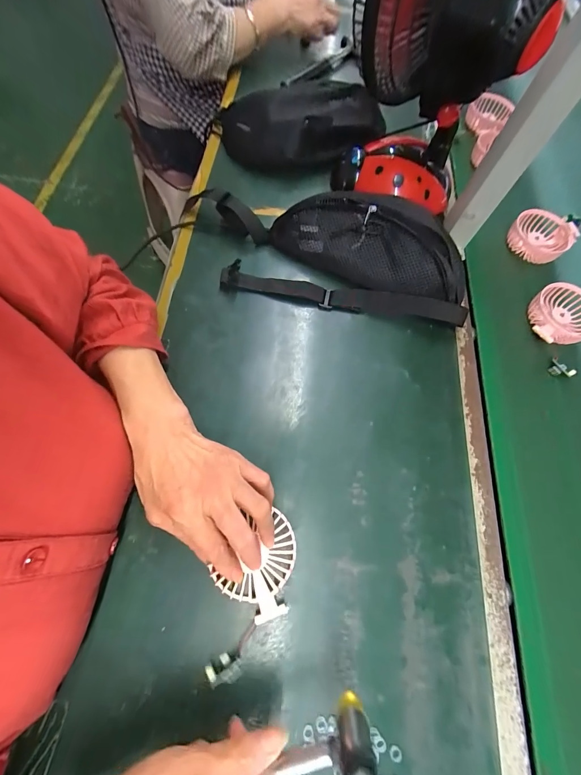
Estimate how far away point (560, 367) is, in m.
0.424
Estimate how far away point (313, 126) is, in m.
0.493
